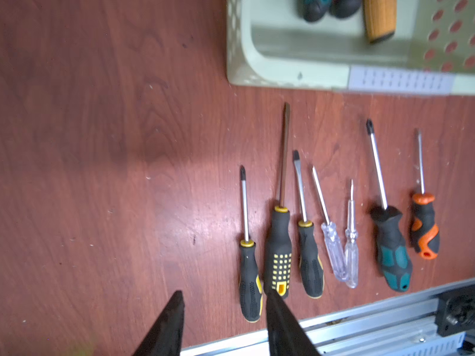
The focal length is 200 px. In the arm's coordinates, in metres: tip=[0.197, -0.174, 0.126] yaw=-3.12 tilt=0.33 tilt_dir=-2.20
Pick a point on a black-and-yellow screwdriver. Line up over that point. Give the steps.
Black-and-yellow screwdriver: at (250, 283)
Spot straight below the gripper: (205, 210)
Gap right in the image ≈ 0.043 m
Gap up in the image ≈ -0.075 m
Image right, in the arm's axes = (cos(yaw), sin(yaw)) = (cos(-3.12), sin(-3.12)) = (-1.000, -0.022)
Image up, in the arm's axes = (-sin(yaw), cos(yaw)) = (0.022, -1.000)
Move = gap right * image right + gap up * image up = 0.043 * (-1.000, -0.022) + (-0.075) * (0.022, -1.000) = (-0.045, 0.074) m
New position = tip + move = (0.197, -0.174) + (-0.045, 0.074) = (0.152, -0.100) m
Distance to move = sqrt((-0.045)^2 + 0.074^2) = 0.087 m
Lined up before the move (within 0.02 m)? 0.087 >= 0.02, so no
